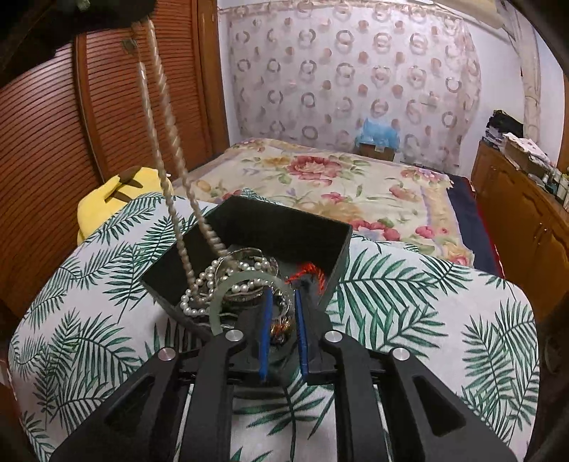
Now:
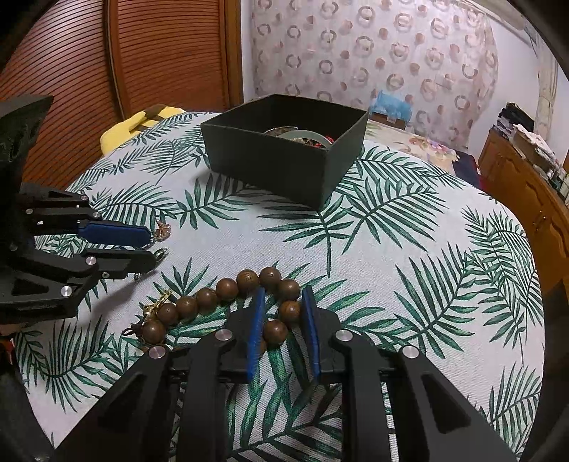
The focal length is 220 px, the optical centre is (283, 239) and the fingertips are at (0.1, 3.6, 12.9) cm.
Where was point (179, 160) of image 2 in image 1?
[138, 287]
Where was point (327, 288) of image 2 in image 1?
out of view
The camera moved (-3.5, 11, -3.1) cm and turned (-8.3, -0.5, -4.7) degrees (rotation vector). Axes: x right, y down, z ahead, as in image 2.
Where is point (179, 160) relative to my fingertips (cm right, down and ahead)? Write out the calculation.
In image 1: (138, 287)
Lens distortion: too large to triangulate
Depth by eye ≈ 24.2 cm
Right of the camera ≈ -13.1 cm
Down from the camera ≈ -10.1 cm
From the fingertips = (right, down, depth) - fingertips = (-13.1, -10.1, 24.2) - (0.1, 3.6, 12.9) = (-13.2, -13.7, 11.3) cm
Would closing now pinch that exact spot? no
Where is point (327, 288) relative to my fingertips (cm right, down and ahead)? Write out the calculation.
In image 1: out of view, so can't triangulate
Depth by eye ≈ 13.4 cm
Right of the camera ≈ 2.8 cm
Down from the camera ≈ 3.1 cm
From the fingertips = (right, down, depth) - fingertips = (2.8, 3.1, 13.4) - (0.1, 3.6, 12.9) = (2.7, -0.5, 0.5) cm
Would closing now pinch that exact spot? maybe
